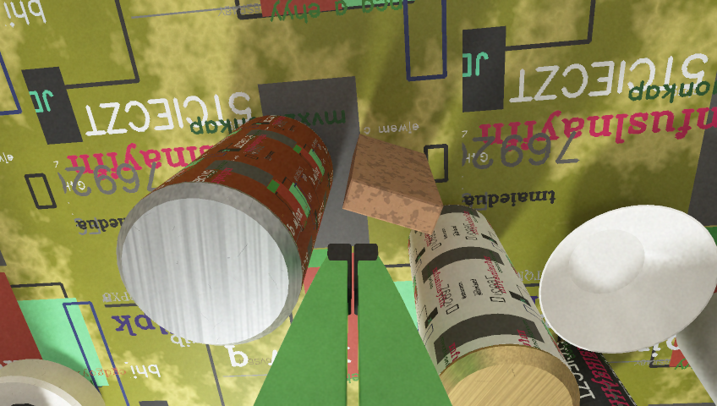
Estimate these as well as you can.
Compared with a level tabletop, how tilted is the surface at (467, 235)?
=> 90°.
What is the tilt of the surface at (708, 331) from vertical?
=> 8°.
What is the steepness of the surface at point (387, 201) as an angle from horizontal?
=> 0°.
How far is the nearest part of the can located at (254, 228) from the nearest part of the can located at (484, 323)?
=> 6 centimeters.
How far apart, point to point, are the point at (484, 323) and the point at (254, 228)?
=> 9 centimeters.
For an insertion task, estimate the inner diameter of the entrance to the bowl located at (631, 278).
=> 10 centimeters.
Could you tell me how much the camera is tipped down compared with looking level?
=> 68°.
